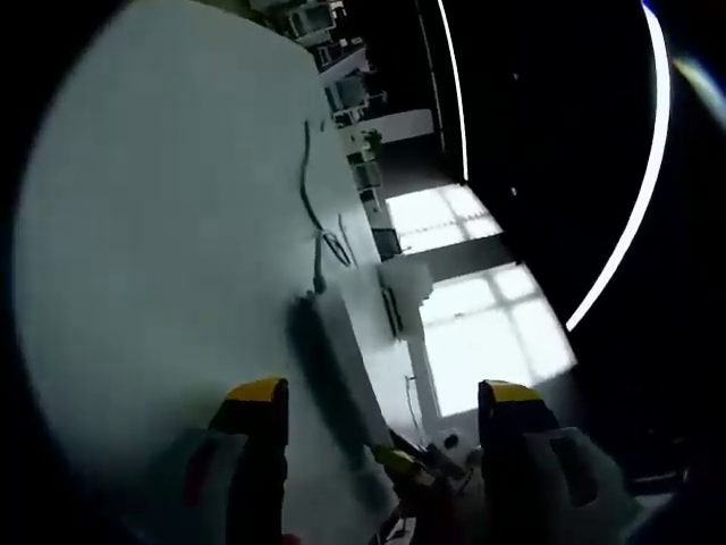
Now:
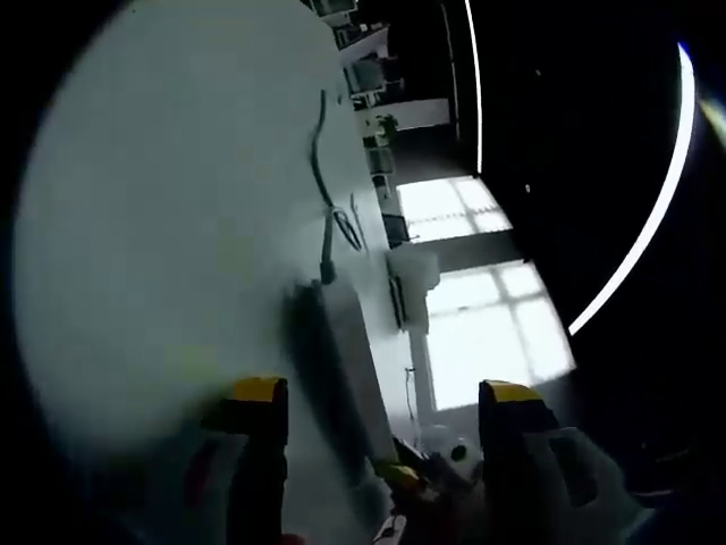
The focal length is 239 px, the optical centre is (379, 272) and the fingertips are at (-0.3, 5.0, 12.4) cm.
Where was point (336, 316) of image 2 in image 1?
[329, 321]
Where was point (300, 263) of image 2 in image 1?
[295, 278]
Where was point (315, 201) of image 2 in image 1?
[305, 225]
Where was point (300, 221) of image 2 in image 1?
[293, 241]
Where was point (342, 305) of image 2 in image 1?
[333, 312]
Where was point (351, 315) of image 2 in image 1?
[341, 320]
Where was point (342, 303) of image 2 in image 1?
[333, 309]
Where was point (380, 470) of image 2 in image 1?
[379, 456]
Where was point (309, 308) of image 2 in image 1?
[306, 316]
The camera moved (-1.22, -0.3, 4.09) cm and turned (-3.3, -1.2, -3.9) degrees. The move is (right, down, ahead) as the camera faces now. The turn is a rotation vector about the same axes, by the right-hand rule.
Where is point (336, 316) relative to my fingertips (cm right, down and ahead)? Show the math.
Same point in image 1: (329, 321)
Lens distortion: too large to triangulate
Depth by eye: about 15.3 cm
Right of the camera = (x - centre x) * depth / focal length = (336 - 379) * 15.3 / 239 = -2.8 cm
Down from the camera = (y - centre y) * depth / focal length = (316 - 272) * 15.3 / 239 = 2.8 cm
Offset = (right, down, depth) - fingertips = (-2.8, 2.8, 15.3) - (-0.3, 5.0, 12.4) = (-2.5, -2.2, 2.9) cm
Between the fingers? no
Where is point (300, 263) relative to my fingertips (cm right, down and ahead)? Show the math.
Same point in image 1: (295, 278)
Lens distortion: small
Corrected for the turn = (295, 278) rotated by (3.3, 1.2, 3.9) degrees = (301, 259)
Disparity in y = 259 - 263 = -4 px, too small to triangulate
Depth by eye: about 18.6 cm
Right of the camera: about -6.4 cm
Down from the camera: about -0.7 cm
Offset = (right, down, depth) - fingertips = (-6.4, -0.7, 18.6) - (-0.3, 5.0, 12.4) = (-6.1, -5.7, 6.2) cm
Between the fingers? no
